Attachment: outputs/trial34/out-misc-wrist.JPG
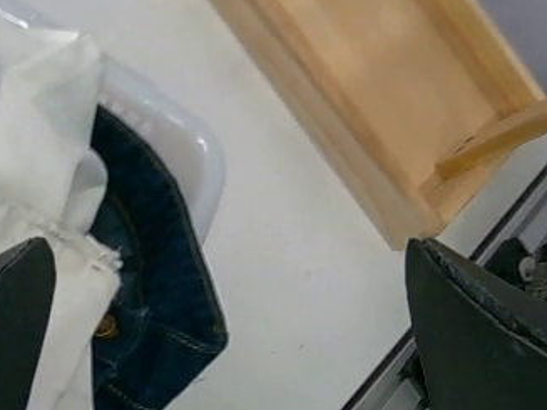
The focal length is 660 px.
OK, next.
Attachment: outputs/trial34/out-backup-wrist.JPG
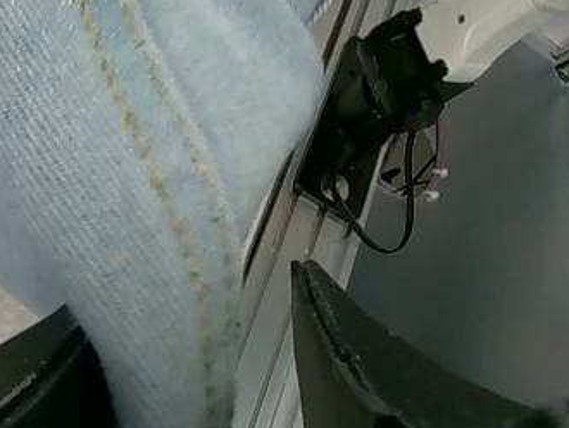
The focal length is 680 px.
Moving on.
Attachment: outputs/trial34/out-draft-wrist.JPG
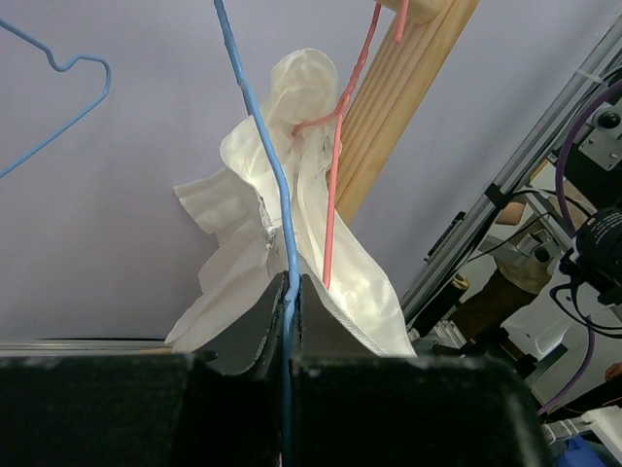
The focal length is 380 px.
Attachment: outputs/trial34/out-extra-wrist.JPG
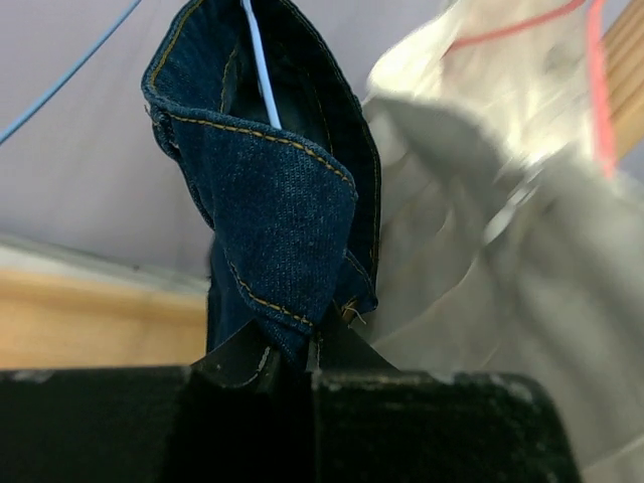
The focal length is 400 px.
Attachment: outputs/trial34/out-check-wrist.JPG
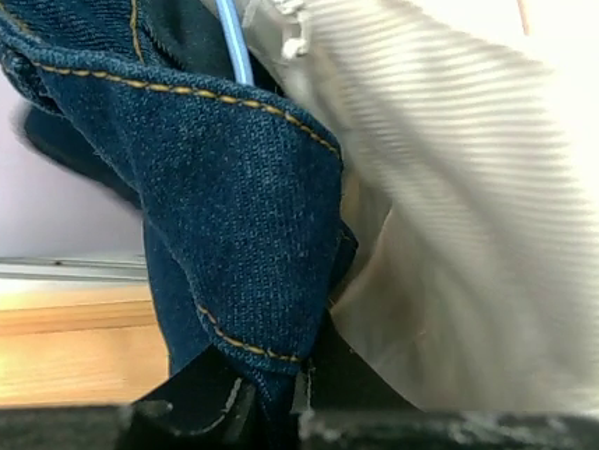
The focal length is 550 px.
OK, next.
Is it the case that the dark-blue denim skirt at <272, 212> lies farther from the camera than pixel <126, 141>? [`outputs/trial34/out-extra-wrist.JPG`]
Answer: no
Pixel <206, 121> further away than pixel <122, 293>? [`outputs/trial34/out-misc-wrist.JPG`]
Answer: yes
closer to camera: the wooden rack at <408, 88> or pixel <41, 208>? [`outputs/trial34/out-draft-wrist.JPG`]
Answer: wooden rack at <408, 88>
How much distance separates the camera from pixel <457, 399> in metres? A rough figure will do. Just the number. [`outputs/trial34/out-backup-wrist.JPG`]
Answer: 0.08
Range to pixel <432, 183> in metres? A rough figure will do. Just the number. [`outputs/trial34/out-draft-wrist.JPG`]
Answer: 0.61
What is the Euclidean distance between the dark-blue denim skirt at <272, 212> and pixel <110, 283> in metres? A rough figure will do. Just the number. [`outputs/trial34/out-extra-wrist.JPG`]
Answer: 0.46
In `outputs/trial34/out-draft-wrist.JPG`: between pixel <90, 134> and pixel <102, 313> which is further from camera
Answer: pixel <102, 313>
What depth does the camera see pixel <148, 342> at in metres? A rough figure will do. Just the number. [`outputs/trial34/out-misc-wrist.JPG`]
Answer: 0.31
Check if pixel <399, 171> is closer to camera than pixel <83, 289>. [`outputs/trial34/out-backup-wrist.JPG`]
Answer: no
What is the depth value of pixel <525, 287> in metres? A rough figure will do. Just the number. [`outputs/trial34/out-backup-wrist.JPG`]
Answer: 0.72
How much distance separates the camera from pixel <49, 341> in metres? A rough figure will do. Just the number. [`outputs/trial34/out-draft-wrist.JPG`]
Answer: 0.55
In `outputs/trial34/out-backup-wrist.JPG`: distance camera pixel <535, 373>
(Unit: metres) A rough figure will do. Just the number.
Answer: 0.68
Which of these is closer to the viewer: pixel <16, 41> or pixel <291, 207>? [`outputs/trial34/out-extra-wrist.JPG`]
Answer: pixel <291, 207>
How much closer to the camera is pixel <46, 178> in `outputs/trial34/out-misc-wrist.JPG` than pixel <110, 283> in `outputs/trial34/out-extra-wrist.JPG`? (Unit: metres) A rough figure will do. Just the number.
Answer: 0.17
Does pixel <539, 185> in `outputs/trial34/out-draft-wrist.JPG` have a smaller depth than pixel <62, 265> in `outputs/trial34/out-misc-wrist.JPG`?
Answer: no
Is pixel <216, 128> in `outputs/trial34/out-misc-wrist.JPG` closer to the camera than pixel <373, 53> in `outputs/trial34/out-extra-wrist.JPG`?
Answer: no
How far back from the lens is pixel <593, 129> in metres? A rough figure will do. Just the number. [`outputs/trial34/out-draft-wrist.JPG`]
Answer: 0.59
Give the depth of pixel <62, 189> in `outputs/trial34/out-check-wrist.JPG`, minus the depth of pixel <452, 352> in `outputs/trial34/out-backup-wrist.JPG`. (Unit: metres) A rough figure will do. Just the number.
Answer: -0.10
